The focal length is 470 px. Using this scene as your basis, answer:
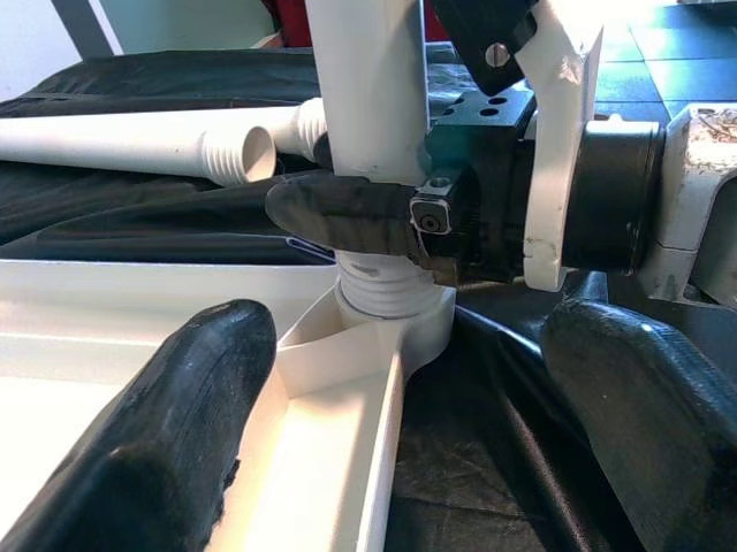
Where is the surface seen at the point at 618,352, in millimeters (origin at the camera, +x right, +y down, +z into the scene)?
(40, 12, 75)

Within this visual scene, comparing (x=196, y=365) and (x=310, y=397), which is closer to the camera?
(x=196, y=365)

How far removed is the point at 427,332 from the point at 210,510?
144mm

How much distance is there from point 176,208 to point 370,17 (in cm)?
23.7

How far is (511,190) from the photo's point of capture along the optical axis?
13.9cm

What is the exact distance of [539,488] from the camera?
0.170 meters

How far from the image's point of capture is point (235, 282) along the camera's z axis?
0.238 m

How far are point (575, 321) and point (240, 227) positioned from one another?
0.268 m

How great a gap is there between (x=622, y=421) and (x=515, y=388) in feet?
0.422

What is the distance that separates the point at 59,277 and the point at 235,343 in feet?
0.775

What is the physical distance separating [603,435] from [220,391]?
6.5 centimetres

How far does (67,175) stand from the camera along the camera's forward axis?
1.288ft

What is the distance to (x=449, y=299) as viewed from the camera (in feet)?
0.681

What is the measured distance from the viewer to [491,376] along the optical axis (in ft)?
0.672

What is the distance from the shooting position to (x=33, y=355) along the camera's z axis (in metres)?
0.223

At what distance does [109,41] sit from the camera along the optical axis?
89.2cm

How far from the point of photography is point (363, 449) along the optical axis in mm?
182

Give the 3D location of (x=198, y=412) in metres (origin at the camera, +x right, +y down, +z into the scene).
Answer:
(-0.025, 0.019, 0.065)

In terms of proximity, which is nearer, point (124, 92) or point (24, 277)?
point (24, 277)

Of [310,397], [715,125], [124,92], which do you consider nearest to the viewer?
[715,125]

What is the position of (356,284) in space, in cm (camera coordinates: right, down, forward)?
(-0.8, 0.3, 19.3)

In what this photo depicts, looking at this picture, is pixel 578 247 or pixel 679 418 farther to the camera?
pixel 578 247

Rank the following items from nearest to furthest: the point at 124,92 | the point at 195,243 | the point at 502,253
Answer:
the point at 502,253 → the point at 195,243 → the point at 124,92
